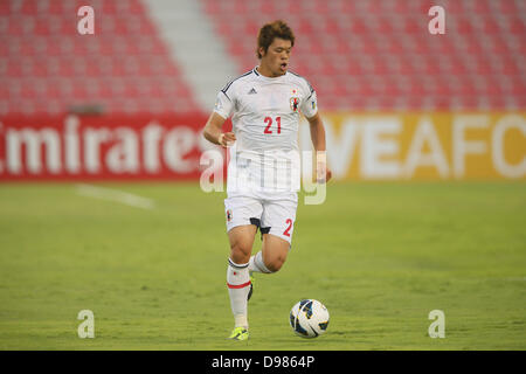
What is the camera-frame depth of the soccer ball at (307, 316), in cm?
1290.6
